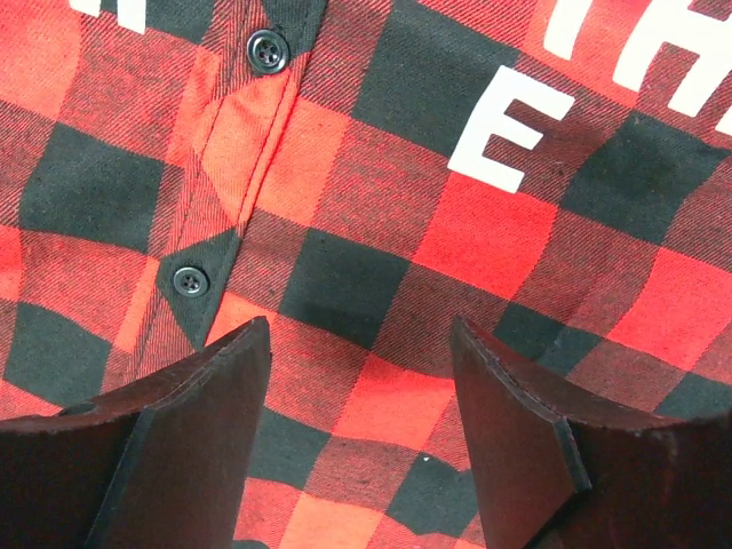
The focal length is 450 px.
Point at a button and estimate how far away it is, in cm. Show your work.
Location: (267, 49)
Edge pixels: (247, 58), (287, 45)
Apparent span = sqrt((287 - 247)^2 + (58 - 45)^2) = 42 px
Real span: about 1.3 cm
Depth = focal length * real span / apparent span = 450 * 1.3 / 42 = 13.9 cm
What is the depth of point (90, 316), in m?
0.175
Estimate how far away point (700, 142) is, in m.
0.139
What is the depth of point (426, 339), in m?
0.173
